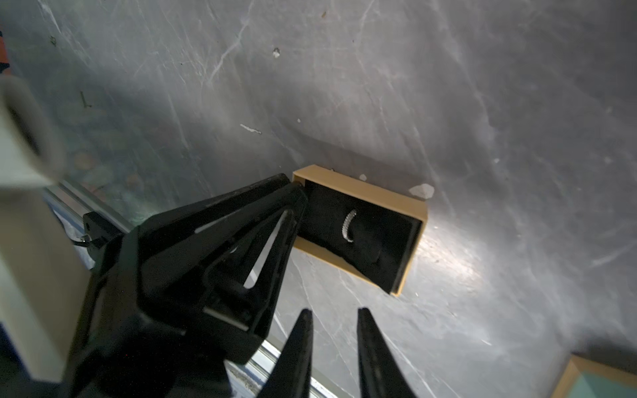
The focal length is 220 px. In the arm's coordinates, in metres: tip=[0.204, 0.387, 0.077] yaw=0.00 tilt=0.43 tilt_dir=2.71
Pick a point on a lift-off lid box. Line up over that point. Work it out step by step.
Lift-off lid box: at (362, 193)
Going straight down, the gripper lands at: (359, 261)
Gap right in the image ≈ -0.001 m
Gap up in the image ≈ 0.039 m
Image right, in the arm's axes = (cos(yaw), sin(yaw)) = (cos(0.00), sin(0.00)) = (1.000, 0.000)
Image up, in the arm's axes = (-sin(yaw), cos(yaw)) = (0.000, 1.000)
Move = gap right × image right + gap up × image up = -0.001 × (1.000, 0.000) + 0.039 × (0.000, 1.000) = (-0.001, 0.039) m
Target = tip + move = (0.204, 0.387) + (-0.001, 0.039) = (0.203, 0.426) m
Distance to move = √((-0.001)² + 0.039²) = 0.039 m
Lined up to begin with (within 0.02 m)? 0.039 ≥ 0.02, so no
